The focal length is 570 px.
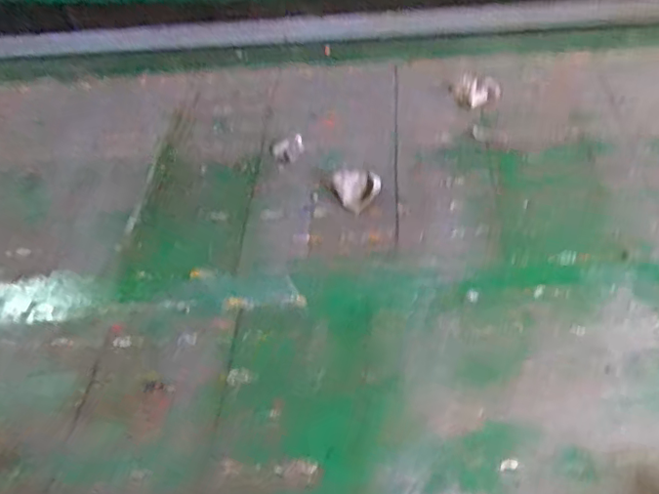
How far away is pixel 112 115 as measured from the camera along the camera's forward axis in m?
1.04

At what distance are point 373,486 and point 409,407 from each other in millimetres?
89

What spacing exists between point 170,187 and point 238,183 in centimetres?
10.8

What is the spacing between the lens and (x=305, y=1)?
4.874 feet

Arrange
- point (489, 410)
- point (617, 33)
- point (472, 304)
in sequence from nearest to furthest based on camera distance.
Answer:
point (489, 410), point (472, 304), point (617, 33)

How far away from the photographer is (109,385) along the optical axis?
2.195 ft

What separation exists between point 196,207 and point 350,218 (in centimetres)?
23.4

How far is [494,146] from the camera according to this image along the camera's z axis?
33.94 inches

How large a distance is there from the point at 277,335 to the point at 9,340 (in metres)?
0.34

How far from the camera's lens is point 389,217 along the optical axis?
78.9cm

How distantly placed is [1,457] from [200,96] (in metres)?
0.67

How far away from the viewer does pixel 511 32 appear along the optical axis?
1.15 metres

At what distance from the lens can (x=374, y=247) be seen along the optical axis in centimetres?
75.5

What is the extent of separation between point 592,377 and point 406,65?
0.69 m

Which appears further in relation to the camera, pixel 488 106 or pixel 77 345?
pixel 488 106

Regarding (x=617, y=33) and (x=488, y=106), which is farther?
(x=617, y=33)

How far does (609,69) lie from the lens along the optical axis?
96.5 centimetres

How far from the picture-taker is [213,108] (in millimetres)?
1028

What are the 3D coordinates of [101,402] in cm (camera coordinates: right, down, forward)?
(-24.9, 17.1, 65.3)

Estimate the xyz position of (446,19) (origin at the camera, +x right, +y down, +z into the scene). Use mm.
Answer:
(261, -506, 1251)

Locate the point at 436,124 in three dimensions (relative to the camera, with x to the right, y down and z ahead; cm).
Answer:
(17.5, -19.9, 91.7)

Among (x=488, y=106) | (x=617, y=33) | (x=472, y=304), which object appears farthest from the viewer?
(x=617, y=33)

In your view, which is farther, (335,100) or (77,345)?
(335,100)
